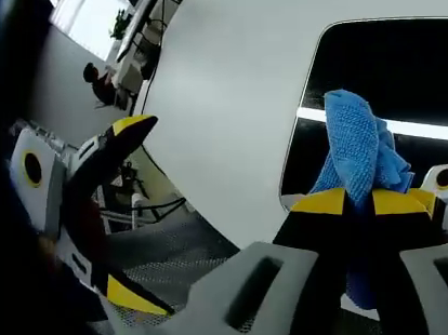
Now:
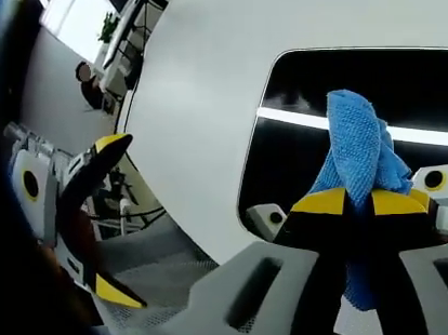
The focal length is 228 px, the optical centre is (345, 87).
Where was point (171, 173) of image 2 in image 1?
[194, 166]
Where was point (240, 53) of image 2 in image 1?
[274, 37]
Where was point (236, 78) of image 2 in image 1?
[270, 61]
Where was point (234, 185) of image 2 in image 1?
[272, 174]
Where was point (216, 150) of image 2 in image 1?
[250, 138]
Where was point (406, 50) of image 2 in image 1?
out of view
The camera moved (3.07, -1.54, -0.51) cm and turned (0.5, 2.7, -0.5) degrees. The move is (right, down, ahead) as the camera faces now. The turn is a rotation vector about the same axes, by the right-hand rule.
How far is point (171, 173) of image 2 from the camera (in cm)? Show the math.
In image 1: (194, 166)
Lens distortion: too large to triangulate
Depth ≈ 21.5 cm
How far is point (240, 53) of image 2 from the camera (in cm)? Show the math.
In image 1: (274, 37)
Lens distortion: too large to triangulate
Depth ≈ 24.0 cm
